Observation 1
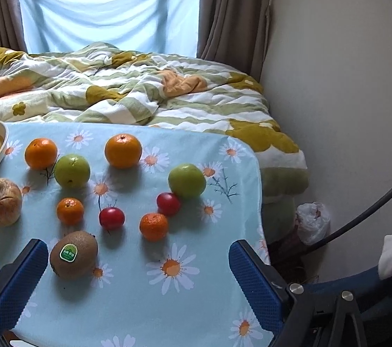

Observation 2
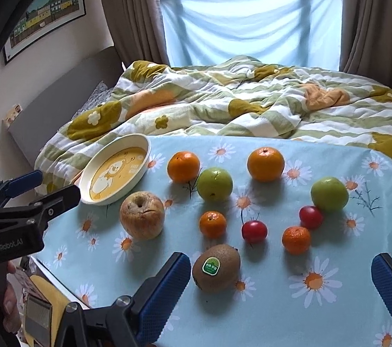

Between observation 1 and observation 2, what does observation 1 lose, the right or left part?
Left
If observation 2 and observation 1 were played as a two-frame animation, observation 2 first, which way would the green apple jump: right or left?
Left
